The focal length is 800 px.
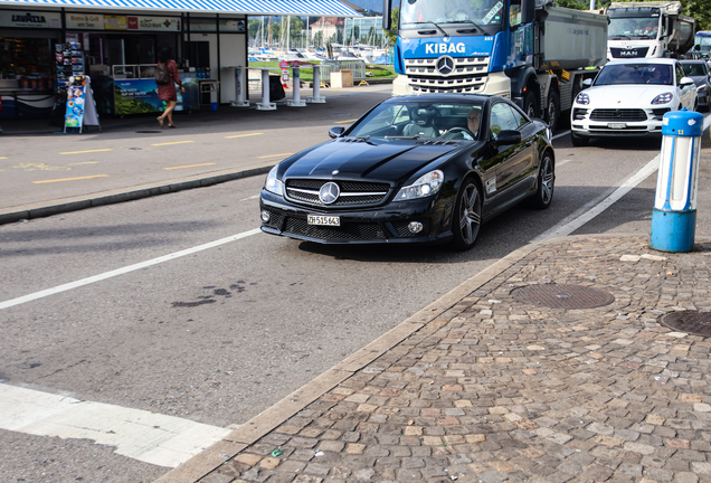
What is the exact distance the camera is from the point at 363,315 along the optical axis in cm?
609

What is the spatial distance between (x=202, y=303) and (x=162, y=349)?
3.48ft

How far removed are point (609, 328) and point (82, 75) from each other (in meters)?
18.1

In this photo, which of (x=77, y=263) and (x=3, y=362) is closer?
(x=3, y=362)

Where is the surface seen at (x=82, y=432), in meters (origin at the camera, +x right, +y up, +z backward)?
(-1.40, -0.98, -4.13)

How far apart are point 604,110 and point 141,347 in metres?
13.1

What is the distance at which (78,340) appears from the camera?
5.54m

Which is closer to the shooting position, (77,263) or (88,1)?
(77,263)

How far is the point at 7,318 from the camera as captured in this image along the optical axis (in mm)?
6020

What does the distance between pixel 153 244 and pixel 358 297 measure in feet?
9.71

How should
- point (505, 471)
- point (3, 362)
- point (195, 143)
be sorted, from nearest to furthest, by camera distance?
point (505, 471), point (3, 362), point (195, 143)

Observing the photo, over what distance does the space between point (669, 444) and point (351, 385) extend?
165 centimetres

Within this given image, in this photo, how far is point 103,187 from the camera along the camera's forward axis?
11867mm

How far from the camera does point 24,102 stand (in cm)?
2264

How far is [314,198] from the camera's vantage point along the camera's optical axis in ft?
25.1

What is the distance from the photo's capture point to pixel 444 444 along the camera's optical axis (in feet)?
12.4

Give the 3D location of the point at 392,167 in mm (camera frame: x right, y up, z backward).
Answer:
(360, 715, -7730)

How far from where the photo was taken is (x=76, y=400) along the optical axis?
4531mm

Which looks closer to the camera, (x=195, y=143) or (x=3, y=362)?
(x=3, y=362)

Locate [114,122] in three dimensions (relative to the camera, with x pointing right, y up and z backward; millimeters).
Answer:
(-6655, 3289, -22219)

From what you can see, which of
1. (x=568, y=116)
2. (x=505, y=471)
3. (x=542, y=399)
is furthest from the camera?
(x=568, y=116)

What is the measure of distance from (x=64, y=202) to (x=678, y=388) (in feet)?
27.3

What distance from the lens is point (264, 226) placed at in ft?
26.5
